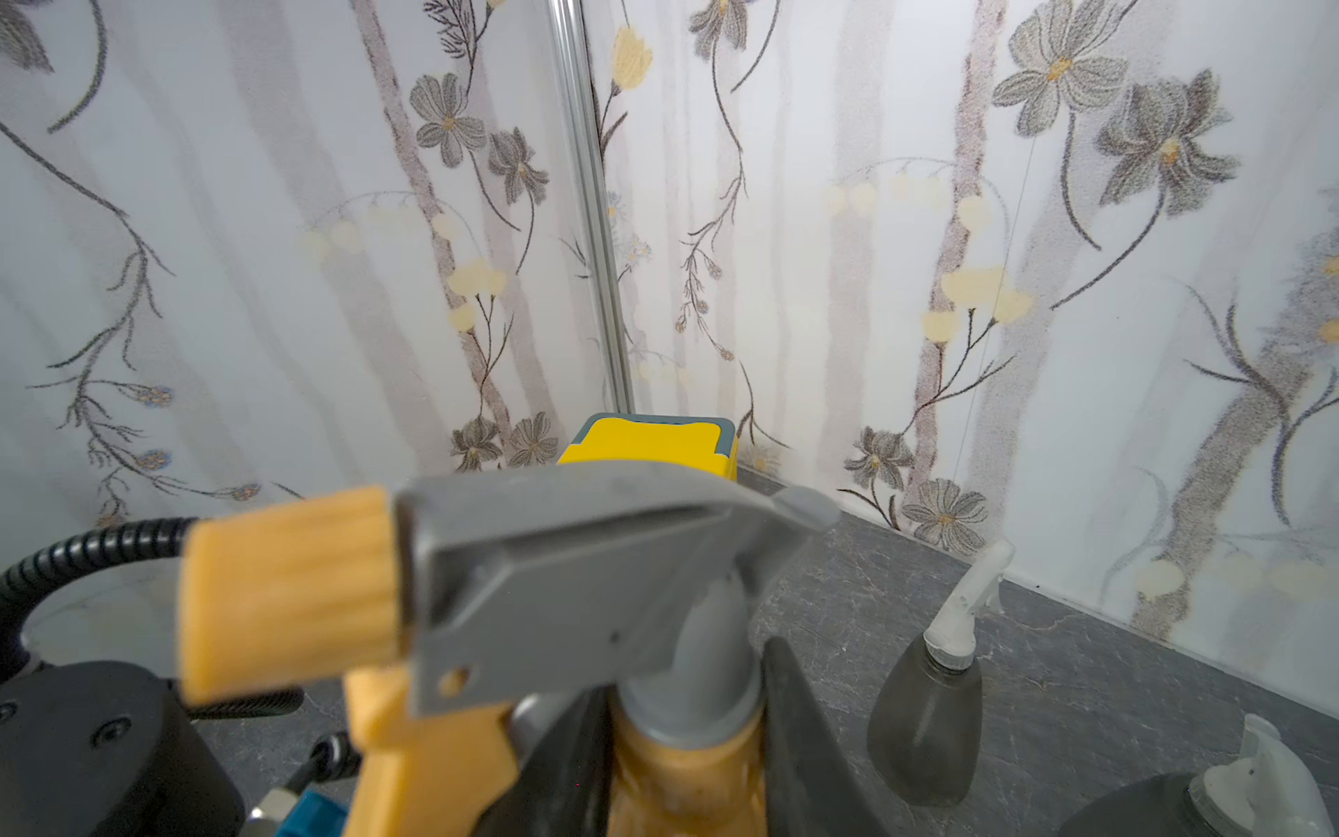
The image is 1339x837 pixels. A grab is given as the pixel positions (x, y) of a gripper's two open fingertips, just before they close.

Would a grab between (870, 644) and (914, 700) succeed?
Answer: No

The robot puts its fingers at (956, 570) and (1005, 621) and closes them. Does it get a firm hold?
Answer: Yes

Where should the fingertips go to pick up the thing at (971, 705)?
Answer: [[940, 587], [989, 644]]

